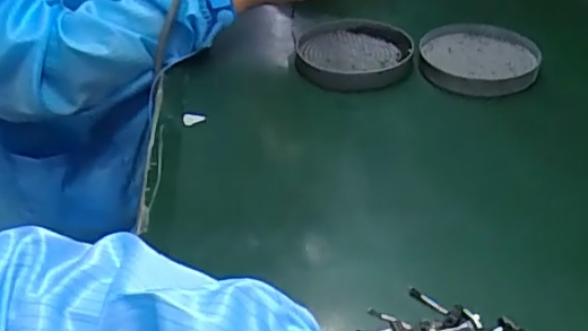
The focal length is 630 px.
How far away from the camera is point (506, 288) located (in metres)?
0.429

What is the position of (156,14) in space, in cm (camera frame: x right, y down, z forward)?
(-13.4, -14.8, 62.3)

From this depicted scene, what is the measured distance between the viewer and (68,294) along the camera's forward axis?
0.982 ft

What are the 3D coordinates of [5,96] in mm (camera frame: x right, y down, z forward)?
(-276, -66, 619)

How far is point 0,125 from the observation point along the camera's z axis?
0.716 m

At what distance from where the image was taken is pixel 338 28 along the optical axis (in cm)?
66.8

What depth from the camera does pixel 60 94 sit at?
62.5cm

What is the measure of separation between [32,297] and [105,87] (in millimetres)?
366

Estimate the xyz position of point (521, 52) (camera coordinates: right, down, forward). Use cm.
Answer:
(23.3, -11.5, 63.4)

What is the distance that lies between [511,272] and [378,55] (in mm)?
279

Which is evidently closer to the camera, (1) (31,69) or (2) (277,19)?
(1) (31,69)

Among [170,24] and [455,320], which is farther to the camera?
[170,24]

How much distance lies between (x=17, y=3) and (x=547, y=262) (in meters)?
0.497

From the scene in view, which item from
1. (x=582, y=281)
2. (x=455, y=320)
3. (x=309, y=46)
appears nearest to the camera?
(x=455, y=320)

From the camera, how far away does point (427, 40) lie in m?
0.657

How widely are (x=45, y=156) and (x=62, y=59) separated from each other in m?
0.174

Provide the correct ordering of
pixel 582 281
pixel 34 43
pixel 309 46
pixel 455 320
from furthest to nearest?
1. pixel 309 46
2. pixel 34 43
3. pixel 582 281
4. pixel 455 320

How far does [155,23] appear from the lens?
621mm

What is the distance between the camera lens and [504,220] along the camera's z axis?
17.92 inches

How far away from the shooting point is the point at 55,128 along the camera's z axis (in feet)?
2.373

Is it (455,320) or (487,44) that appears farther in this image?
(487,44)

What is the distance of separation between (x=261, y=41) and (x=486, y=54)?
236 mm

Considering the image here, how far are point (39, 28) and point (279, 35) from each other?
0.819 feet
